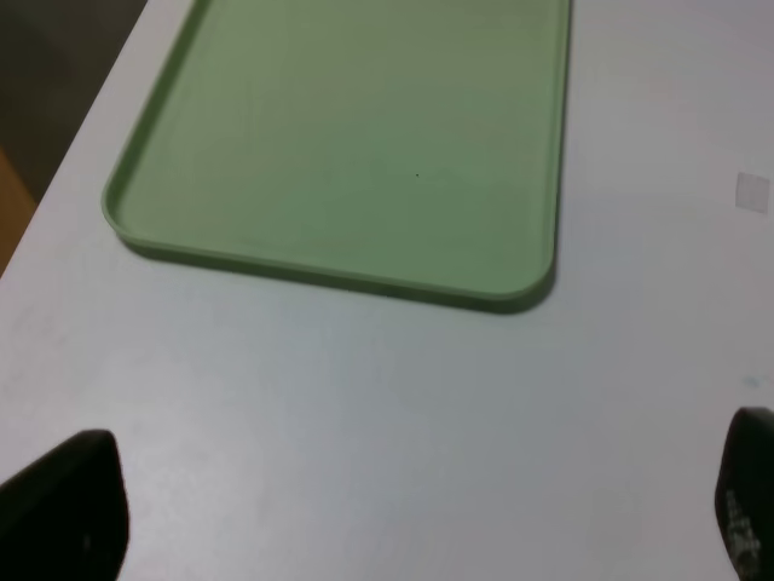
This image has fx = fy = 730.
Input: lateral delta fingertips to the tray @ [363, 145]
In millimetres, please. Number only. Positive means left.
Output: 20
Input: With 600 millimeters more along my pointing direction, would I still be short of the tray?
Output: no
